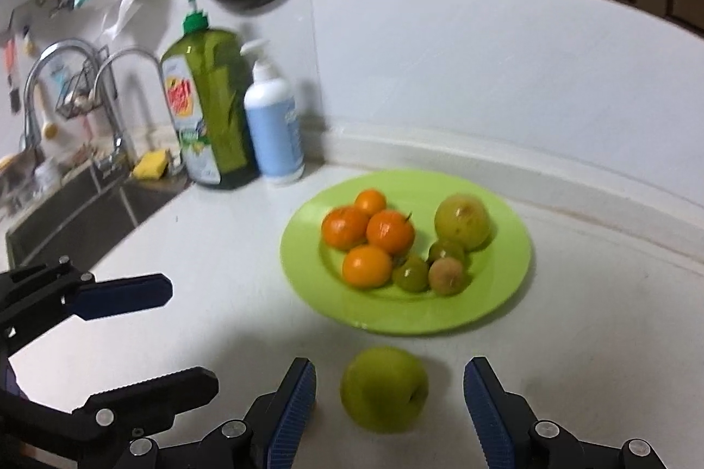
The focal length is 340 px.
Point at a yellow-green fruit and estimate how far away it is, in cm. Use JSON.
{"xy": [461, 220], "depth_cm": 26.2}
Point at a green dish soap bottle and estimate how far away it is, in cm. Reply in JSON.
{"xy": [205, 73], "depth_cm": 29.3}
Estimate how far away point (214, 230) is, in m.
0.342
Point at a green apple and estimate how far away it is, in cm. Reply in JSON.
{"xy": [383, 387], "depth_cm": 16.1}
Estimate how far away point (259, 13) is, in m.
0.325
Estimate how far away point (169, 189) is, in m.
0.473
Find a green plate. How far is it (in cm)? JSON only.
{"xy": [498, 269], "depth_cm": 26.0}
